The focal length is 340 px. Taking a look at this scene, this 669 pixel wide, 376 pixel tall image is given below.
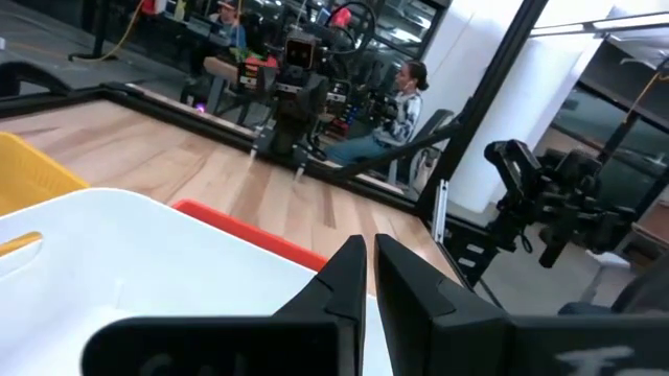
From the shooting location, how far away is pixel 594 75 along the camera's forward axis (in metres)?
4.087

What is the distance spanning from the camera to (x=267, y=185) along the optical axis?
63.0cm

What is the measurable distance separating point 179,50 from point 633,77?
17.269 feet

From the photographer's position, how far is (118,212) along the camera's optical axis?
196 millimetres

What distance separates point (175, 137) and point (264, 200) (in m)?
0.242

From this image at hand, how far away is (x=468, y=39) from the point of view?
3702 mm

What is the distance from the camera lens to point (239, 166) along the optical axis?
65.5 cm

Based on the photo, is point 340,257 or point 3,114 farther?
point 3,114

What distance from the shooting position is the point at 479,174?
11.775ft

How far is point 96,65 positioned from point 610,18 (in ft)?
16.903

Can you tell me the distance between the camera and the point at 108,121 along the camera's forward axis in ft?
1.935

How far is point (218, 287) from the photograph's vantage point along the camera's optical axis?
0.212m

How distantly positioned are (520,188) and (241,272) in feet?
2.497

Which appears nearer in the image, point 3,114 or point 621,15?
point 3,114

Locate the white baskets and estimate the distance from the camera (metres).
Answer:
(124, 260), 0.207 metres

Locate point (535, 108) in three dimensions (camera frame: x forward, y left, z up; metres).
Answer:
(3.756, -2.214, 0.937)

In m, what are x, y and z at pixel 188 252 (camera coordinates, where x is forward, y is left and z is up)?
(0.207, 0.091, -0.037)

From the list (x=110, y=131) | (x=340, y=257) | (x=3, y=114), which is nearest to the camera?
(x=340, y=257)
